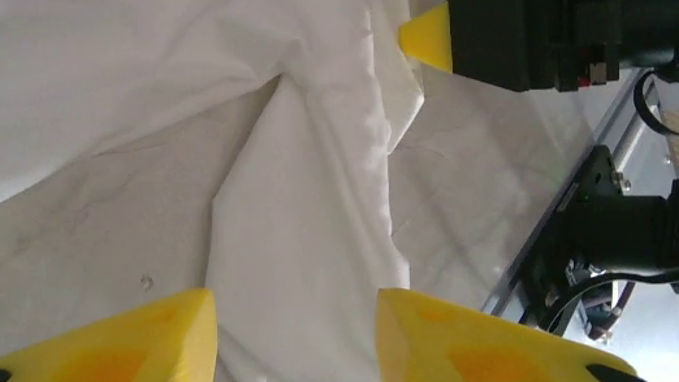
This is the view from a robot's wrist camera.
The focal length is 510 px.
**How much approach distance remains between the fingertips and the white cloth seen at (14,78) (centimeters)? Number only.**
9.4

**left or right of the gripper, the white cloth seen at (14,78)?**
left

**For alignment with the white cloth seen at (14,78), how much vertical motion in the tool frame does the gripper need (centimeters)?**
1.0 up

